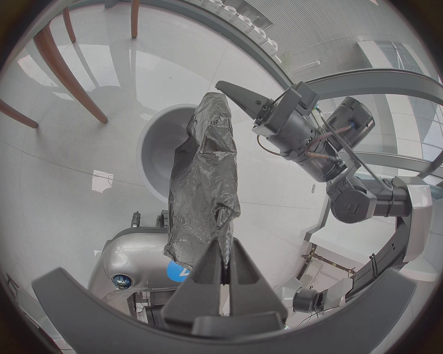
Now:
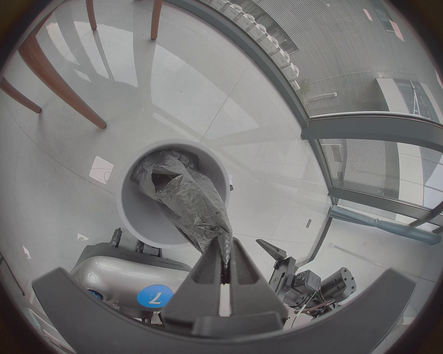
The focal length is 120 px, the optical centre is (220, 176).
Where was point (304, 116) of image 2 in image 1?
[291, 87]
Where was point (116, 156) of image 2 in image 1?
[124, 146]
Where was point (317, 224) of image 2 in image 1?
[322, 189]
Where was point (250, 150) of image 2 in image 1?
[245, 122]
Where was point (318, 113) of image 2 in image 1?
[305, 80]
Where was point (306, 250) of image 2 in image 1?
[316, 217]
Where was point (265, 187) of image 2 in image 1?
[265, 155]
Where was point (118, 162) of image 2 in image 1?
[127, 151]
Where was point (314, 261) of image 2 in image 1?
[325, 227]
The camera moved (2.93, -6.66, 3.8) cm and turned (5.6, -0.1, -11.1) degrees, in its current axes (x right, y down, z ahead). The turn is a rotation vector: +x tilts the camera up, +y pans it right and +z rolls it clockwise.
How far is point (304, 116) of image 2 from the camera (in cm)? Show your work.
Same point in image 1: (291, 87)
Lens distortion: too large to triangulate
Depth ≈ 68.6 cm
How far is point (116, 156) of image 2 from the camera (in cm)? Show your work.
Same point in image 1: (124, 146)
Lens distortion: too large to triangulate
Depth ≈ 30.1 cm
